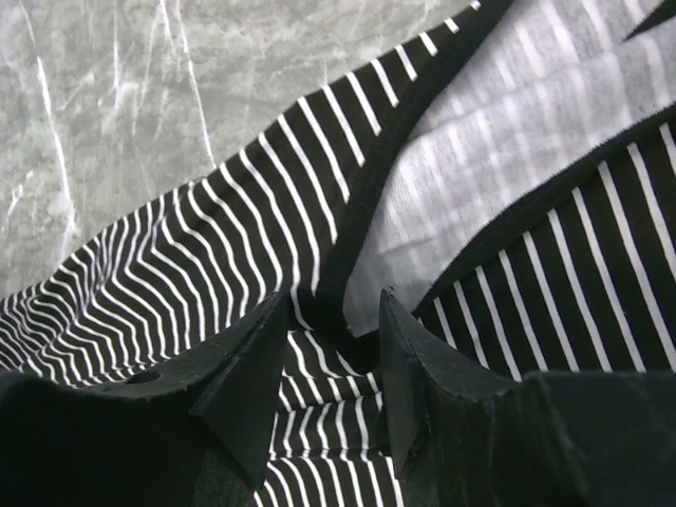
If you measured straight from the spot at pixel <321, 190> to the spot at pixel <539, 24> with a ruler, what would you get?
92 mm

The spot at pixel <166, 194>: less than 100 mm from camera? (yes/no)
No

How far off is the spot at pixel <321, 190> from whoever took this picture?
159 mm

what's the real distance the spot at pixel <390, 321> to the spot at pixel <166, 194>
134 mm

